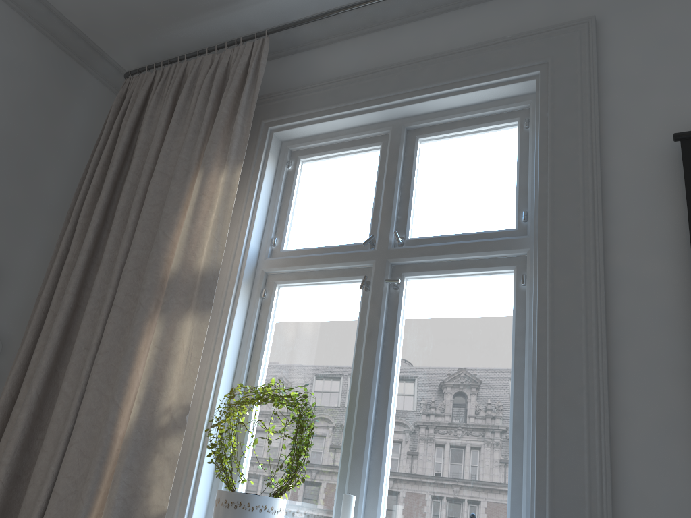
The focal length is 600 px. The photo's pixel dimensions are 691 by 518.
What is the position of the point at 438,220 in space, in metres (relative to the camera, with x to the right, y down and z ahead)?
(0.32, -0.17, 2.07)

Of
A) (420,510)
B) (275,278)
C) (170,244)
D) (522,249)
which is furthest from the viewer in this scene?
(275,278)

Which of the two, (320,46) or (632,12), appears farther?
(320,46)

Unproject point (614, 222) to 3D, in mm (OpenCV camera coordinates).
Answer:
(747, -131, 1662)

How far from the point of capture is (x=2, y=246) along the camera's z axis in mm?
2462

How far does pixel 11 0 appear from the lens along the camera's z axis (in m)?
2.54

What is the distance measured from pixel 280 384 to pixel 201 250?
0.54m

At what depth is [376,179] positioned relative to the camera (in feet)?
7.36

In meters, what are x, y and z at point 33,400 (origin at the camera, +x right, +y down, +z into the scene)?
(-1.05, 0.44, 2.01)

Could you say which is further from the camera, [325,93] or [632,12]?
[325,93]

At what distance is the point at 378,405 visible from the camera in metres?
1.87

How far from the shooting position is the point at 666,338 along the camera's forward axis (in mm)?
1487

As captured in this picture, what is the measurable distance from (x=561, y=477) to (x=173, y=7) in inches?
91.0

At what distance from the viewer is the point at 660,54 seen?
1803 mm

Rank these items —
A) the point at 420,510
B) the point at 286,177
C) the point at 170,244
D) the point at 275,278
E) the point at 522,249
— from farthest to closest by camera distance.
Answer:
the point at 286,177 → the point at 275,278 → the point at 170,244 → the point at 522,249 → the point at 420,510

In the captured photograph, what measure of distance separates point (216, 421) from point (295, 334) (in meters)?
0.41

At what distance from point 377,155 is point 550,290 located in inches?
37.3

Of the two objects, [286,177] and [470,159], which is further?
[286,177]

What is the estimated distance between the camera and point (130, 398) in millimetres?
1888

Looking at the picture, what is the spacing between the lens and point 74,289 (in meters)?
2.19

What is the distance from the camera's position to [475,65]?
209cm

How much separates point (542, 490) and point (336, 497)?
2.10 ft

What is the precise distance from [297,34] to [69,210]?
46.9 inches
